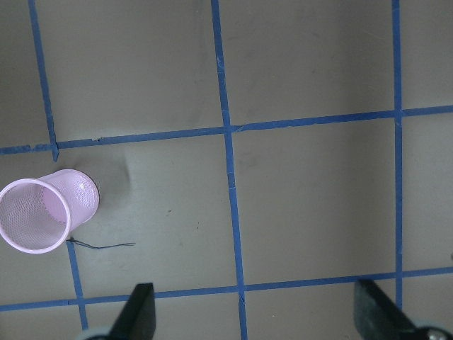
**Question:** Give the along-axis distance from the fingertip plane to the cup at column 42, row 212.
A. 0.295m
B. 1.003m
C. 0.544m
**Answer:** A. 0.295m

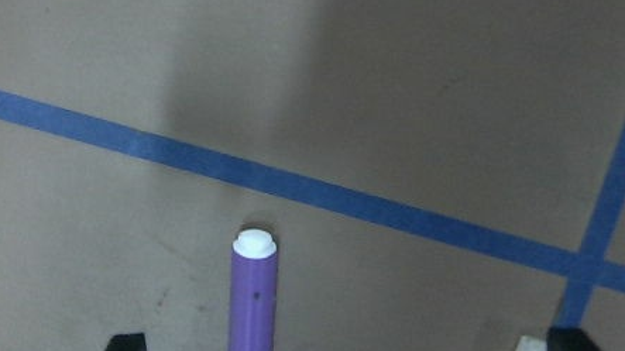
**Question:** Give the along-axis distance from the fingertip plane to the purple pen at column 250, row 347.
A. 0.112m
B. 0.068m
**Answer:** B. 0.068m

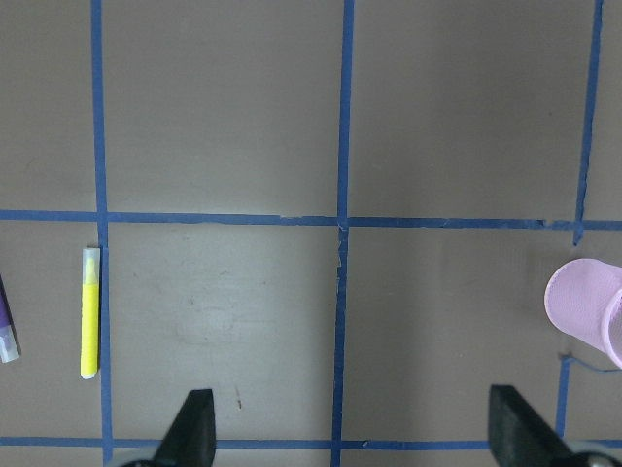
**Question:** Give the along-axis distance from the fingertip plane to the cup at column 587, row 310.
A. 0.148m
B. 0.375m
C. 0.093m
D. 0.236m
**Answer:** D. 0.236m

